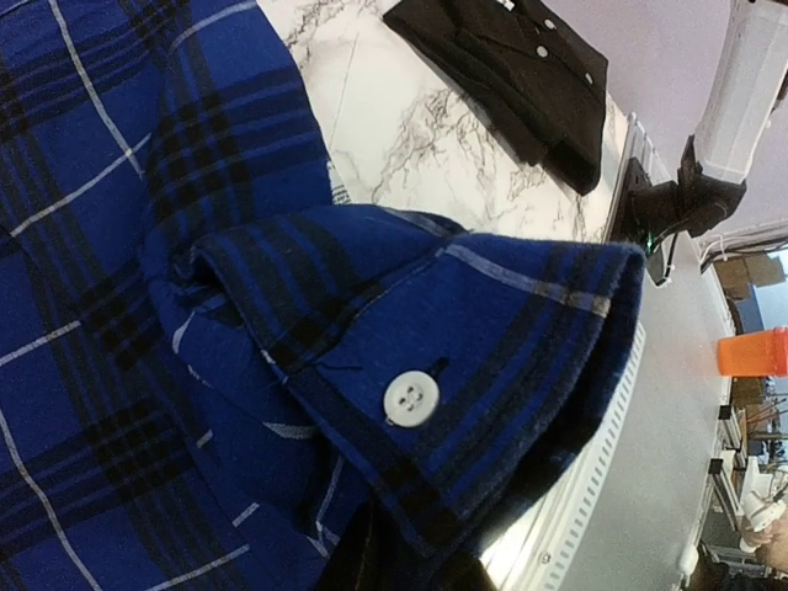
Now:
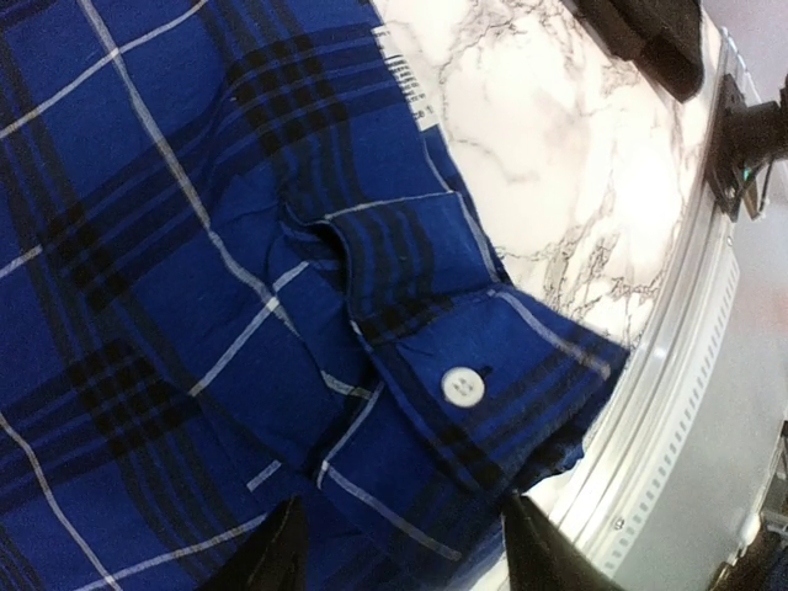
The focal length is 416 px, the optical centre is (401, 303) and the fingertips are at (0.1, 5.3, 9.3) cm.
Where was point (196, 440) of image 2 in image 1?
[191, 487]
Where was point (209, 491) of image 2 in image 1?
[203, 528]
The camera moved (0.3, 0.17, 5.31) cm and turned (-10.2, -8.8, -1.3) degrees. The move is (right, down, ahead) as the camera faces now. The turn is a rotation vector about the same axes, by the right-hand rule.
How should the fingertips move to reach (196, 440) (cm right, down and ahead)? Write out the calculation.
Same point in image 1: (191, 487)
Lens distortion: too large to triangulate
Depth ≈ 13.2 cm
Right of the camera ≈ -7.4 cm
Down from the camera ≈ 4.9 cm
From the fingertips = (right, down, depth) - fingertips = (-7.4, 4.9, 13.2) - (0.1, 5.3, 9.3) = (-7.5, -0.4, 3.9) cm
Between the fingers? no
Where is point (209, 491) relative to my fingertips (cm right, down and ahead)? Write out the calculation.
Same point in image 1: (203, 528)
Lens distortion: too large to triangulate
Depth ≈ 13.2 cm
Right of the camera ≈ -7.1 cm
Down from the camera ≈ 7.0 cm
From the fingertips = (right, down, depth) - fingertips = (-7.1, 7.0, 13.2) - (0.1, 5.3, 9.3) = (-7.2, 1.7, 3.9) cm
Between the fingers? no
